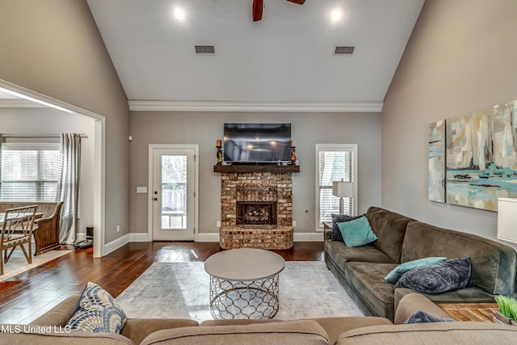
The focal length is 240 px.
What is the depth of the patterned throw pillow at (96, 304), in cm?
129.7
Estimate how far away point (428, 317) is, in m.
1.054
